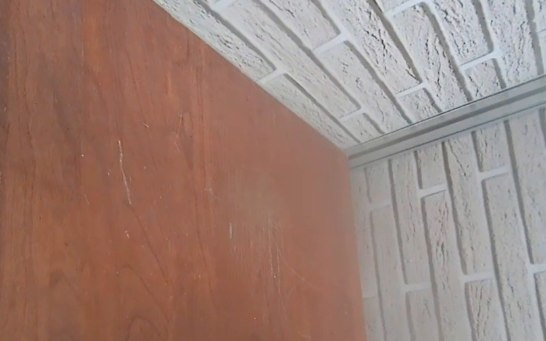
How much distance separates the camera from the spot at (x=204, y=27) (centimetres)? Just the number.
56
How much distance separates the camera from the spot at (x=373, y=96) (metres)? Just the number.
0.73
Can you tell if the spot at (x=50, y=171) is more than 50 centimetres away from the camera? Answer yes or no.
No.
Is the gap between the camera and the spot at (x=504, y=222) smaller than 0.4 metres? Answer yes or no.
No.
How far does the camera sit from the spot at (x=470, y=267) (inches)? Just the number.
29
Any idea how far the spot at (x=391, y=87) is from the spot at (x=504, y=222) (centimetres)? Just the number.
27
